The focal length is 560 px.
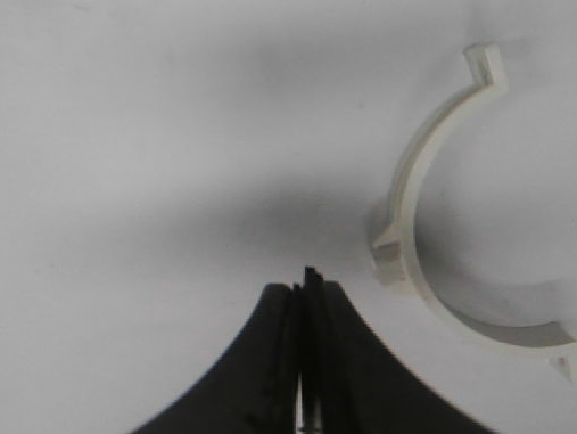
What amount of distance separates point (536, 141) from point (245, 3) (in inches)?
5.45

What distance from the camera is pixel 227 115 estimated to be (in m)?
0.235

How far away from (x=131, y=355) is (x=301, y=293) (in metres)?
0.154

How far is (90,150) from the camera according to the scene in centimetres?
23.6

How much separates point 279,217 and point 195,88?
0.065 m

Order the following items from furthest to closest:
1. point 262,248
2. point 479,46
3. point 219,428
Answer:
1. point 262,248
2. point 479,46
3. point 219,428

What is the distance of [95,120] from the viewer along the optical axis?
0.234 m

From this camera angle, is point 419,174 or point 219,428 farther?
point 419,174

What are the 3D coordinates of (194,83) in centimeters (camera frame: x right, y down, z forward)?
(-3.9, -5.6, 23.2)

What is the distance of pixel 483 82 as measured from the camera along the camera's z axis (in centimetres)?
22.6

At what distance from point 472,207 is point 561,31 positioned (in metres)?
0.083

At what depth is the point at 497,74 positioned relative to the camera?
8.55 inches

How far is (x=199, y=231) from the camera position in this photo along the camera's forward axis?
0.245m

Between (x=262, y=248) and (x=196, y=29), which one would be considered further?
(x=262, y=248)

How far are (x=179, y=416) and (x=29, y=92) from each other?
198mm

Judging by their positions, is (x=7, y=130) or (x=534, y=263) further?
(x=534, y=263)

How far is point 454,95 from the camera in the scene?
237 millimetres

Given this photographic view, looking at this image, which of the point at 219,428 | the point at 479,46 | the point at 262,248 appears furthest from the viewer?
the point at 262,248

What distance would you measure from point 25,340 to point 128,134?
0.102 metres

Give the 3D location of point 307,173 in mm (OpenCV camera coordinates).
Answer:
(8, -19, 242)

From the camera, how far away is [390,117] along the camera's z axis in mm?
238

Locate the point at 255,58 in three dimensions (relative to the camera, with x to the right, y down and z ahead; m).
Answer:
(-0.014, -0.066, 0.231)

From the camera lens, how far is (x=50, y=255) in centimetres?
24.5
